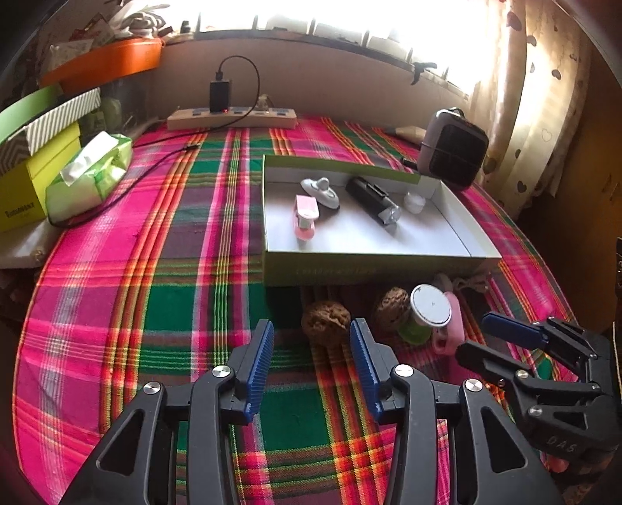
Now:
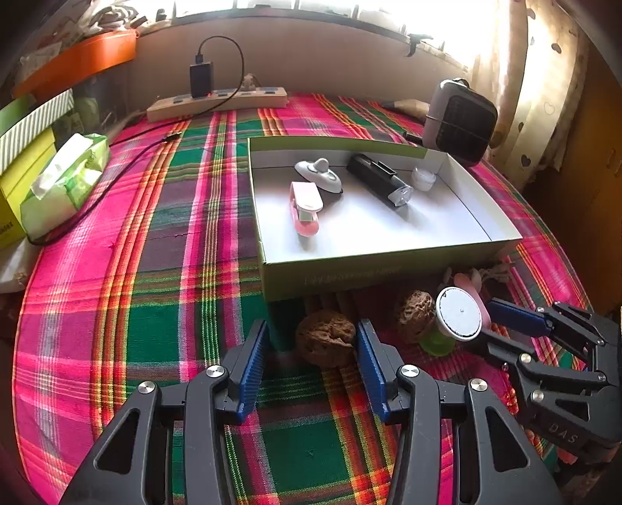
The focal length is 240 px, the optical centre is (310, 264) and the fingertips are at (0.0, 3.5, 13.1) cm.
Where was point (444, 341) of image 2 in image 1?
[420, 332]
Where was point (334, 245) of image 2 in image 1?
[327, 248]
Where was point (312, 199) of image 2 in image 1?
[310, 209]
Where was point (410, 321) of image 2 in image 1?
[386, 309]
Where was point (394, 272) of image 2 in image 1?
[378, 273]
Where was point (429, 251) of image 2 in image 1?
[410, 258]
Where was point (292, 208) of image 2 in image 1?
[294, 217]
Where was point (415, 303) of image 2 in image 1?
[392, 295]
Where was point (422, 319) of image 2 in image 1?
[396, 309]
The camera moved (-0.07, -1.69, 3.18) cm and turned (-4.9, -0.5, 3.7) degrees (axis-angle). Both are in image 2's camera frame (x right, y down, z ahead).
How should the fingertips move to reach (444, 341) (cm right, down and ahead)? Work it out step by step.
In image 1: (420, 332)
Lens distortion: too large to triangulate
Estimated depth ≈ 12.6 cm
Right of the camera ≈ 8.3 cm
Down from the camera ≈ 4.8 cm
Offset = (right, down, depth) - fingertips = (8.3, 4.8, 12.6) - (0.0, 3.5, 13.1) = (8.3, 1.3, -0.5) cm
Between the fingers? no
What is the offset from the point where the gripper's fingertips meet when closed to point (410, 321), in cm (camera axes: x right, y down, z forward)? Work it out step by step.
In image 1: (386, 309)
Lens distortion: small
Corrected for the turn = (386, 309) rotated by (4.9, 0.5, -3.7) degrees = (389, 283)
Disparity in y = 283 - 321 = -38 px
Pixels from centre = 283 - 264 = 19 px
Depth = (focal length × move down - pixels from centre × move ahead) / disparity = (240 × (-1.69) - 19 × 3.18) / (-38) = (-405.6 - 60.42) / (-38) = -466.02 / (-38) = 12.3 cm
Right of the camera ≈ 5.5 cm
Down from the camera ≈ 3.2 cm
Offset = (right, down, depth) - fingertips = (5.5, 3.2, 12.3) - (0.0, 3.5, 13.1) = (5.5, -0.3, -0.8) cm
Between the fingers? no
